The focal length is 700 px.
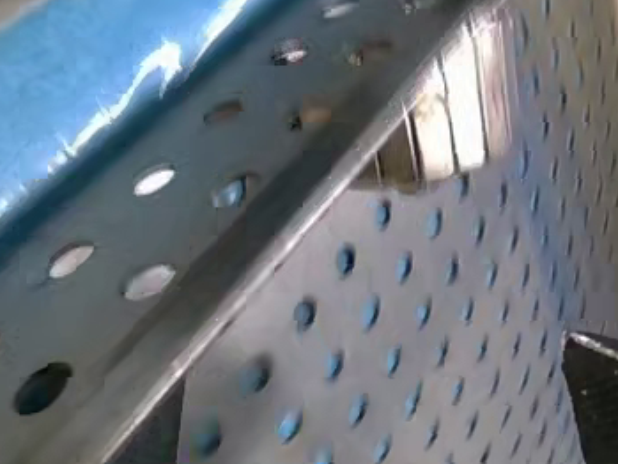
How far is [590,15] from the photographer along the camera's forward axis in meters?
0.254

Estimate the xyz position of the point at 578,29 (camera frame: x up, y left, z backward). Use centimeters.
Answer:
(7.0, -9.3, -24.9)

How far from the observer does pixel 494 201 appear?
0.732ft

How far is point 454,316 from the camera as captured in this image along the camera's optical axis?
0.213 meters

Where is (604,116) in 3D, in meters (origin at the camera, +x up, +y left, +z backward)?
(0.045, -0.114, -0.274)

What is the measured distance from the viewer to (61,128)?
10.8cm

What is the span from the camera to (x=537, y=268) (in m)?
0.249

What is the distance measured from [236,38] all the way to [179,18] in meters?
0.013

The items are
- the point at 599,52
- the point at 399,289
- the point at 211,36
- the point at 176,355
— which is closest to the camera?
the point at 176,355

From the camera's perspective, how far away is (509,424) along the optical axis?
0.251 metres

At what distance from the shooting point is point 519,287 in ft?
0.795

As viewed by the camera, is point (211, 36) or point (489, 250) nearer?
point (211, 36)

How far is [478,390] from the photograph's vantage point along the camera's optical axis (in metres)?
0.231

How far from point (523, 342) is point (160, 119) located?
0.176m

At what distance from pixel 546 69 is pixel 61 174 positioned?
177mm

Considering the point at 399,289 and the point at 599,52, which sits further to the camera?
the point at 599,52

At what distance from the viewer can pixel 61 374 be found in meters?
0.075

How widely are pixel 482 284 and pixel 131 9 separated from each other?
0.146 meters

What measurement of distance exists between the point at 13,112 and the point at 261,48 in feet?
0.160

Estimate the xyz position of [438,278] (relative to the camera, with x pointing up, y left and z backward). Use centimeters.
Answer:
(-1.4, -3.8, -20.4)

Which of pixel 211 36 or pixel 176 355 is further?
pixel 211 36

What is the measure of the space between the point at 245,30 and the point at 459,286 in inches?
4.42

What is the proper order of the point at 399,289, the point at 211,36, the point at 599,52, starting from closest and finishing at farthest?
1. the point at 211,36
2. the point at 399,289
3. the point at 599,52
